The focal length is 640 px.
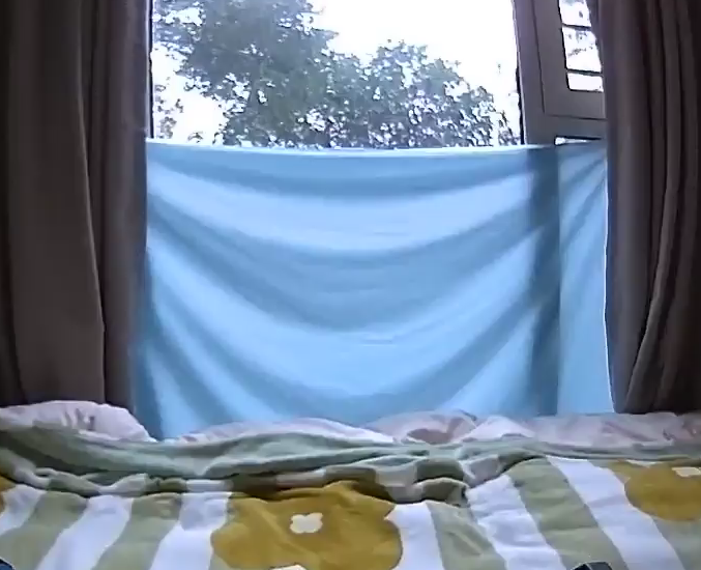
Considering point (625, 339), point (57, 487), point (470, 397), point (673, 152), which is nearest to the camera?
point (57, 487)

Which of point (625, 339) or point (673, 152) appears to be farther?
point (625, 339)

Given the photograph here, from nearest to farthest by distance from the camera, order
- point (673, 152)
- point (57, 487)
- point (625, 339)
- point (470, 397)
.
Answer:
point (57, 487)
point (673, 152)
point (625, 339)
point (470, 397)

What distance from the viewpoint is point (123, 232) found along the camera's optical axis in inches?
48.26

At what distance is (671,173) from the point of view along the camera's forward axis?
122.1 cm

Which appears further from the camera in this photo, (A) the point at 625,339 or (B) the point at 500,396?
(B) the point at 500,396

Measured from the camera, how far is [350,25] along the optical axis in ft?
4.66

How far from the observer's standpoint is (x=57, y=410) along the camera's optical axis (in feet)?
3.23

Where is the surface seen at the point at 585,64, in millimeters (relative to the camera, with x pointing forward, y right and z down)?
(1433, 577, -552)

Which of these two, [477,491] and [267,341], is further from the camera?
[267,341]

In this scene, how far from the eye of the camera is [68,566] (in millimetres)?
640

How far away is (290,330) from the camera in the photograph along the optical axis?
139.3 cm

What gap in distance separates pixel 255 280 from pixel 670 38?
1.07m

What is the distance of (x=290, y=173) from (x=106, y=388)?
23.86 inches

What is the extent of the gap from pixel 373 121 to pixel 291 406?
2.204 ft

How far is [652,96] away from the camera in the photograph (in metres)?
1.25

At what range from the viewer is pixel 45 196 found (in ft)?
3.65

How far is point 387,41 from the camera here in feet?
4.69

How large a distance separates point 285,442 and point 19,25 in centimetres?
95.3

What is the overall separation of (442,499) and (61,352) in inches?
30.20

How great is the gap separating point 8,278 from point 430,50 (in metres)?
1.06

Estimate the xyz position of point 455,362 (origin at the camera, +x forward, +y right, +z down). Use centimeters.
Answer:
(142.2, 23.7, 16.9)

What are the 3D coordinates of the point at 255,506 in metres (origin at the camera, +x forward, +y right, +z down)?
(0.843, -0.131, 0.305)
